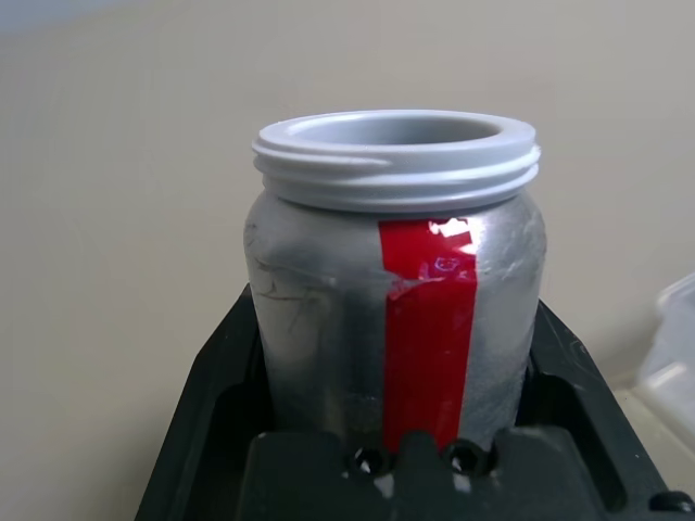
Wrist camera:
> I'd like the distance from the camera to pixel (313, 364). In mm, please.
Approx. 72 millimetres.
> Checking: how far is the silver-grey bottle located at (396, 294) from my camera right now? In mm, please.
Approx. 64 millimetres.
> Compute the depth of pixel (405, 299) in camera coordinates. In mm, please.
Approx. 64 millimetres.
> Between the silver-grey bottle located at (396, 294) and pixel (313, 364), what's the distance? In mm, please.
Approx. 20 millimetres.
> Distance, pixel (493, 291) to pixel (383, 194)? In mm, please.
Approx. 23 millimetres.
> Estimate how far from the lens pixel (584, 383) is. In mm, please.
Approx. 75 millimetres.
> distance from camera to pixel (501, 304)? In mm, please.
Approx. 68 millimetres.
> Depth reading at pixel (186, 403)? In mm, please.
Approx. 75 millimetres.
